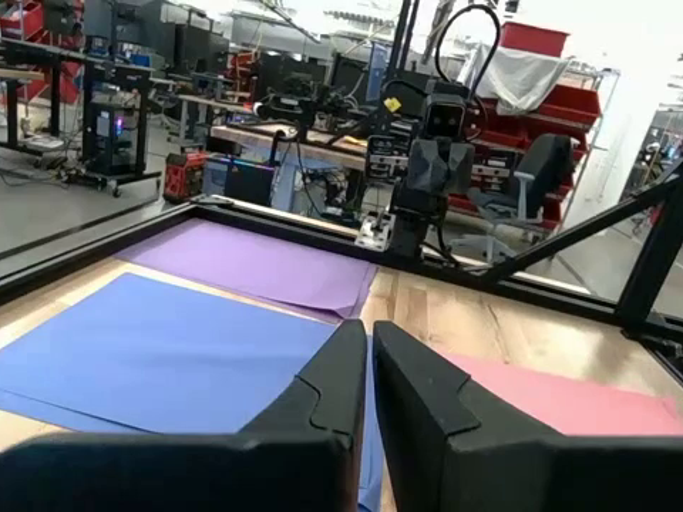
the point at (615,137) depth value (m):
4.3
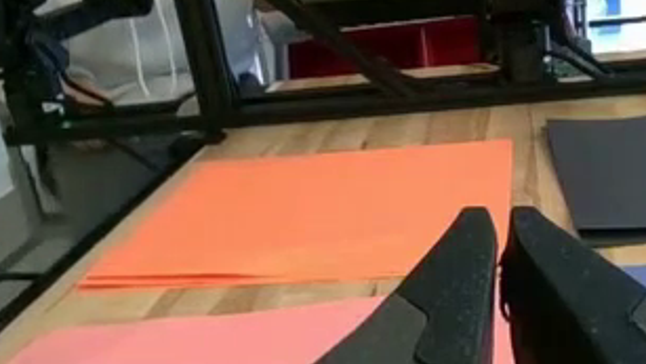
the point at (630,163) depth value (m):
0.5
